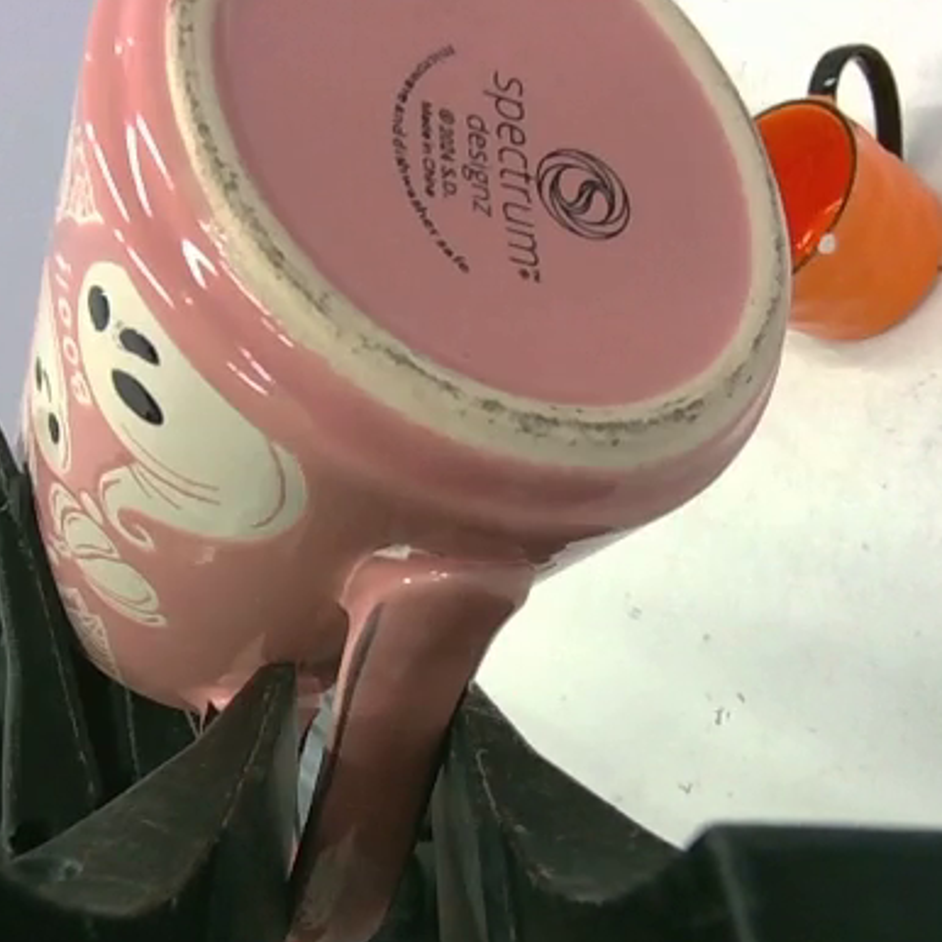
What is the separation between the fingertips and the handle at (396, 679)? 4.0 cm
